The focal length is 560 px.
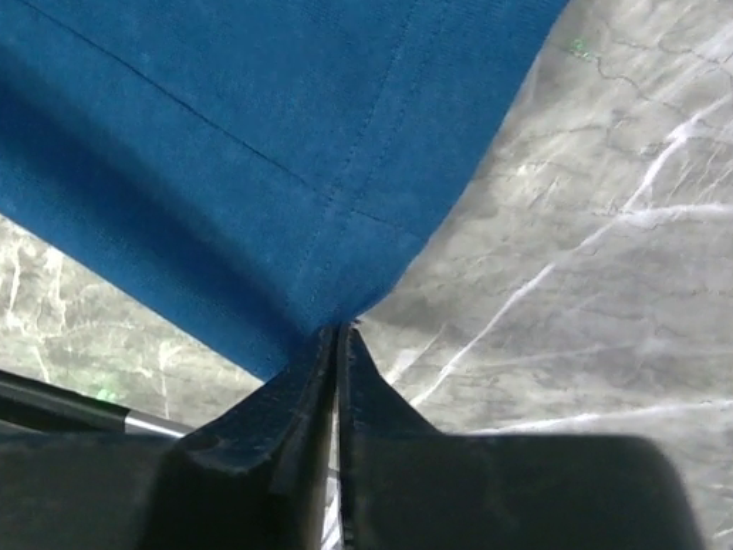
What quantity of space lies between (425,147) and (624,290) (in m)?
0.069

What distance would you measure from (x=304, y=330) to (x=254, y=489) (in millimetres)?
124

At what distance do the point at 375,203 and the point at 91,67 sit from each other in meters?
0.078

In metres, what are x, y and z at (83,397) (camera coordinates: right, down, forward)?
(-0.108, 0.046, 0.210)

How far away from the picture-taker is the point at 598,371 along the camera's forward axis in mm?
172

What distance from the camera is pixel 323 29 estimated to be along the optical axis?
0.124 meters

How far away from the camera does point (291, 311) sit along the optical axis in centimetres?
16.7

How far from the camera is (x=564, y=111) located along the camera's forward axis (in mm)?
130

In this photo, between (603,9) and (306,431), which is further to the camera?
(603,9)

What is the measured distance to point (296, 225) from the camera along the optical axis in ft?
0.500

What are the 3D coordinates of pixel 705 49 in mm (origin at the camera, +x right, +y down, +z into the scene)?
(72, -48, 119)

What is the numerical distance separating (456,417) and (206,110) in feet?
0.409

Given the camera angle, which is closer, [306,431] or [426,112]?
[306,431]

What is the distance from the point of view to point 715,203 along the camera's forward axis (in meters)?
0.138

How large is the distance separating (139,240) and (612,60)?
0.131 meters

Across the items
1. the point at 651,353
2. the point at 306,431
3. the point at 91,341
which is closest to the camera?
the point at 306,431

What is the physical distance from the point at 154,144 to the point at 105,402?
0.373ft

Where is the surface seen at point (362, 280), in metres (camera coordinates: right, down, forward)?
(-0.001, 0.002, 0.158)

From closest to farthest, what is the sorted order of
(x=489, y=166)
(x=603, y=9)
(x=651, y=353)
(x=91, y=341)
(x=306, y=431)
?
(x=306, y=431) → (x=603, y=9) → (x=489, y=166) → (x=651, y=353) → (x=91, y=341)

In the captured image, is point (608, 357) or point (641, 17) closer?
point (641, 17)

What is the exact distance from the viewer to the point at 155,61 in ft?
0.436

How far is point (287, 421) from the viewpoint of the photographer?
0.278ft

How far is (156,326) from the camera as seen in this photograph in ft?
0.600
